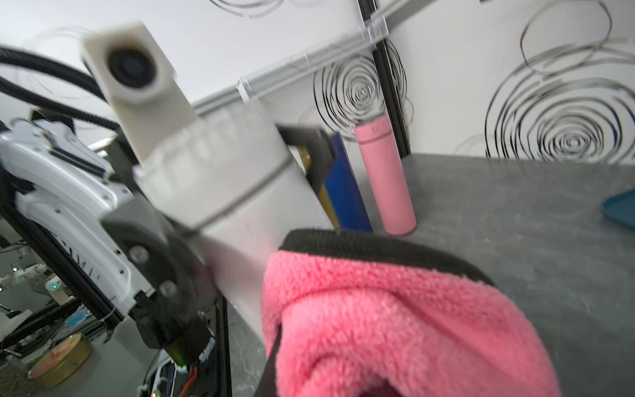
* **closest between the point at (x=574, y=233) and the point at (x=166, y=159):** The point at (x=166, y=159)
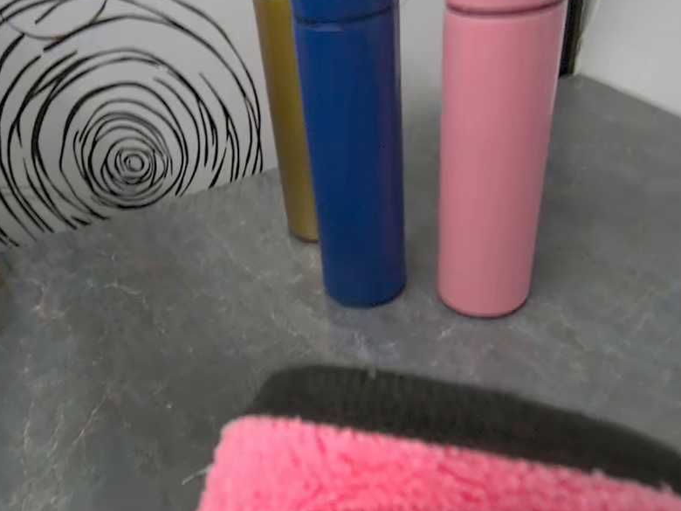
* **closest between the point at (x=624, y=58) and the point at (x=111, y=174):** The point at (x=111, y=174)
